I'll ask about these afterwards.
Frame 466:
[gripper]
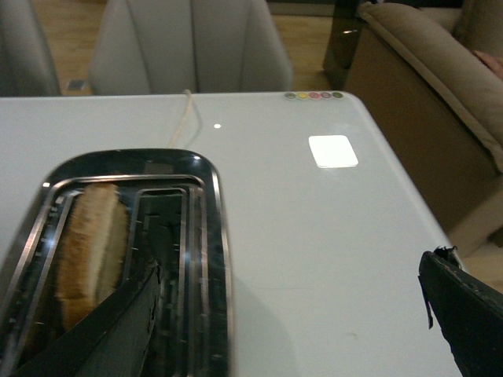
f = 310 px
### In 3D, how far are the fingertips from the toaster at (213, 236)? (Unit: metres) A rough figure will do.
approximately 0.14 m

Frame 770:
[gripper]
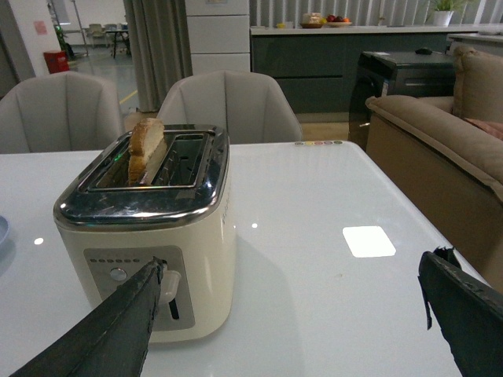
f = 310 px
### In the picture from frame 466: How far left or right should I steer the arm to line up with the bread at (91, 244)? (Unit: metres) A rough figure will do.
left by 0.10 m

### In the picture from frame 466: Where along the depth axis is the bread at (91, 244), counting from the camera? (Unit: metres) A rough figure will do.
approximately 0.19 m

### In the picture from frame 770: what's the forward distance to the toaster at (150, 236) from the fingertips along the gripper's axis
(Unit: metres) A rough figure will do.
approximately 0.12 m

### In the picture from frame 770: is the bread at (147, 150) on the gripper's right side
nope

